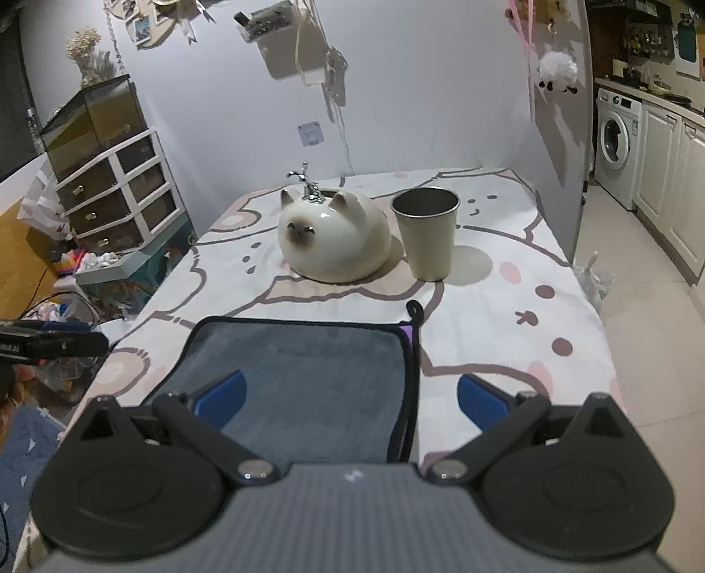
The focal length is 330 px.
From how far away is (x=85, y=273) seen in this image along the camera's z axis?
75.9cm

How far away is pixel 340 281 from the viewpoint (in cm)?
44.9

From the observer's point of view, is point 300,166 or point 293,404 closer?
point 293,404

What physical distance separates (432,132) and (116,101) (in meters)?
0.843

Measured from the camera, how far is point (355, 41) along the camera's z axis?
1.772 ft

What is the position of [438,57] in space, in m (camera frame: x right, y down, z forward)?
(0.178, -0.509, 0.533)

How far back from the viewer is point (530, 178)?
0.666 meters

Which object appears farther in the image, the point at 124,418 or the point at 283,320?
the point at 283,320

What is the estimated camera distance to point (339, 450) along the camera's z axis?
0.247 meters

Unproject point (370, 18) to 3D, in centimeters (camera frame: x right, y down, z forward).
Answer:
(3.6, -59.0, 49.6)

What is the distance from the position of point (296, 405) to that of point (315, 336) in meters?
0.093

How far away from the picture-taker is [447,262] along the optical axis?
15.92 inches

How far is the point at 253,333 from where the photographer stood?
0.396 m

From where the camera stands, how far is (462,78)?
554mm

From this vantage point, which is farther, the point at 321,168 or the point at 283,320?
the point at 321,168

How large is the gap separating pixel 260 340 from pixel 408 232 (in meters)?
0.218

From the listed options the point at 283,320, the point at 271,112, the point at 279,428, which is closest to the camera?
the point at 279,428

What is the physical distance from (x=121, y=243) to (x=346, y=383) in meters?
0.826

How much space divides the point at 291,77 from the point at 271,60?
6.8 centimetres

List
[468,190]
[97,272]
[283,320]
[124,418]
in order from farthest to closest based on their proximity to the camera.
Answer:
[97,272], [468,190], [283,320], [124,418]

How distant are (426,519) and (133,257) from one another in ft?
3.052

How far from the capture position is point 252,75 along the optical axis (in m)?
0.623

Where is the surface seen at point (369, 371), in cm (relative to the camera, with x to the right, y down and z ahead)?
(1.6, 7.1, 32.0)
